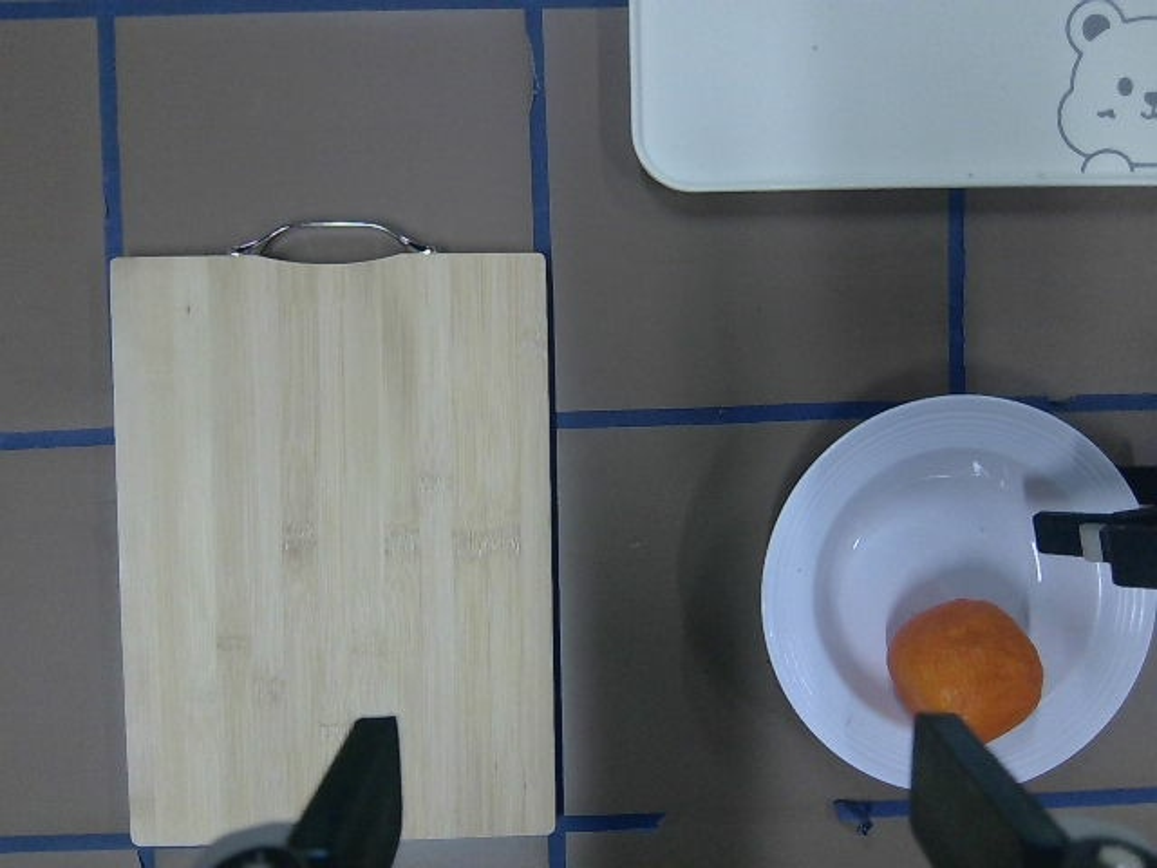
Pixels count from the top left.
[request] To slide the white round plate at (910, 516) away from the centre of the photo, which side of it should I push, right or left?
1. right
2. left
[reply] 2. left
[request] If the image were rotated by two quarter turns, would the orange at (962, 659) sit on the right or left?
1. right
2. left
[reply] 2. left
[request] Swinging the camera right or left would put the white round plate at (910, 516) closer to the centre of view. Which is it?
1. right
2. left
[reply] 1. right
